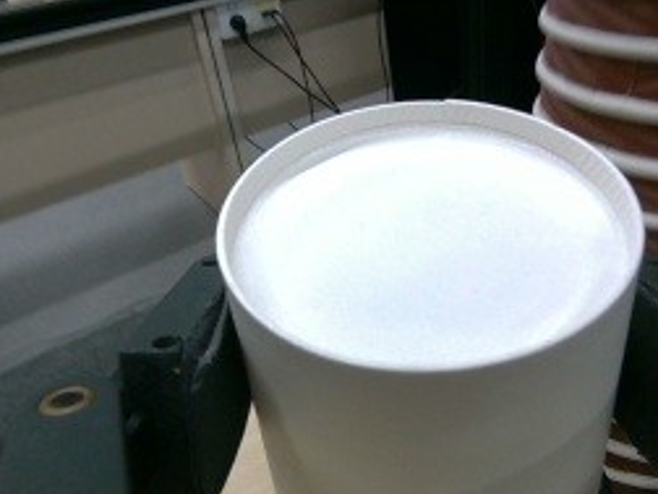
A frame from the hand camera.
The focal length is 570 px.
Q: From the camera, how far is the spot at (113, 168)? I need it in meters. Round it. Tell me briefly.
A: Roughly 1.4 metres from the viewpoint.
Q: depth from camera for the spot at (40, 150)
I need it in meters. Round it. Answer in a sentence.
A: The spot at (40, 150) sits about 1.3 metres away.
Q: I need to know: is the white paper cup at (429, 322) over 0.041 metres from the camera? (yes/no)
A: yes
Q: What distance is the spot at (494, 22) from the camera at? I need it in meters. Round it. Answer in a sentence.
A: I'd say 1.1 metres.
